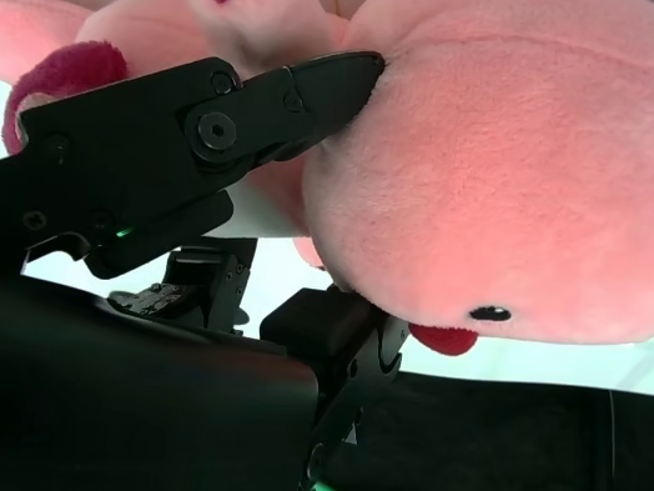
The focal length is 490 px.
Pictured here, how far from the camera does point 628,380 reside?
0.32 m

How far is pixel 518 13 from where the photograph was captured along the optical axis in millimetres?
106

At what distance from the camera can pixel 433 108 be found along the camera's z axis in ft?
0.36

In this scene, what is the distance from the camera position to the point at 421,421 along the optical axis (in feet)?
2.31

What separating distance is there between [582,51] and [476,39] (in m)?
0.02

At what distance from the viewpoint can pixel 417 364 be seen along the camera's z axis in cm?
38.4

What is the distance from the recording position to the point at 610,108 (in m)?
0.10

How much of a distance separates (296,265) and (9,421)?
24.0 centimetres

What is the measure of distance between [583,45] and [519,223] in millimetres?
40

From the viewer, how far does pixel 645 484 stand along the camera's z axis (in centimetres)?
56.8

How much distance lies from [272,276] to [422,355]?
13.4 centimetres

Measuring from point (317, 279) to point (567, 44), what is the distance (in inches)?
8.46

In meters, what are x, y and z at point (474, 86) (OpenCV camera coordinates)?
(0.032, -0.035, 0.107)

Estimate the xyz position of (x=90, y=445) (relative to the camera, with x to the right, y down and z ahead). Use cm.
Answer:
(-3.0, 2.5, 6.1)

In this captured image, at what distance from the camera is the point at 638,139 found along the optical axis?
0.10m

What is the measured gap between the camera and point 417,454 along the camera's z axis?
0.69m

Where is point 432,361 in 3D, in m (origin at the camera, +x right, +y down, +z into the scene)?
(0.080, 0.088, 0.372)
